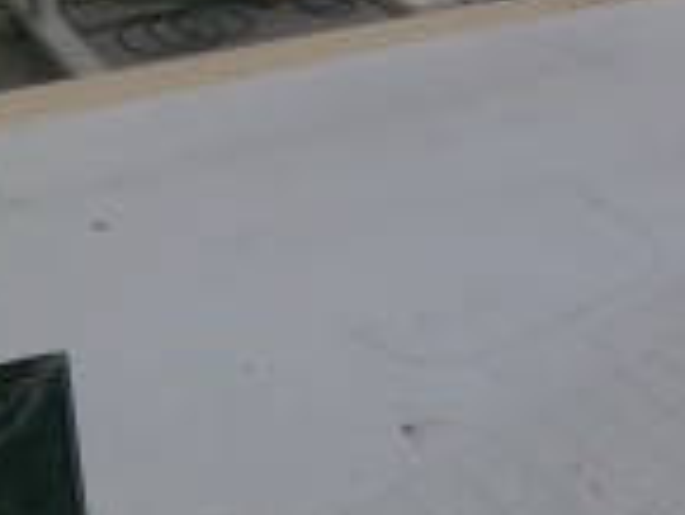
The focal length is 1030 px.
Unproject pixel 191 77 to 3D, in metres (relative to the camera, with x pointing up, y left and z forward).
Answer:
(0.087, 0.073, 0.524)

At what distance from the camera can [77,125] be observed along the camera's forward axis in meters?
0.471

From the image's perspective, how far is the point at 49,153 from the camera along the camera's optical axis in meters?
0.447

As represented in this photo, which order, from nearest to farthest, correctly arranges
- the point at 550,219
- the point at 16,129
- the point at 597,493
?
the point at 597,493 → the point at 550,219 → the point at 16,129

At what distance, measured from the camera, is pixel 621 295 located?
1.274ft

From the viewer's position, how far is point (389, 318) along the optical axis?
364mm

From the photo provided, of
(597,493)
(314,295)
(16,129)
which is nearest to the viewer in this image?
(597,493)

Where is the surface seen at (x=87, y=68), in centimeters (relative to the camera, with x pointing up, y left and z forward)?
(32.5, 43.9, 187.8)

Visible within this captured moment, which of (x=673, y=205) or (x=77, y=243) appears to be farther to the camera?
(x=673, y=205)

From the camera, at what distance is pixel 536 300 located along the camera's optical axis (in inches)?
14.98

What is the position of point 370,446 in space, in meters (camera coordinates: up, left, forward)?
(-0.057, -0.009, 0.309)

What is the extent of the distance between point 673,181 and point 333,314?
199 millimetres

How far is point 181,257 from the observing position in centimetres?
38.8

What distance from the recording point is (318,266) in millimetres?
388

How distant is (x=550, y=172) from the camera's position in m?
0.470

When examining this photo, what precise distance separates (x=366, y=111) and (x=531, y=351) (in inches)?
7.66

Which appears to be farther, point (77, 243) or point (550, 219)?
point (550, 219)

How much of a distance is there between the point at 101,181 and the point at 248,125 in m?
0.083

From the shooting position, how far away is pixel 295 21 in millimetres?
2260

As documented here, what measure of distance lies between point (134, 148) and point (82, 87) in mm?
69

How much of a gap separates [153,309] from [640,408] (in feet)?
0.554

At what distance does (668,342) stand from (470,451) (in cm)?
10.1
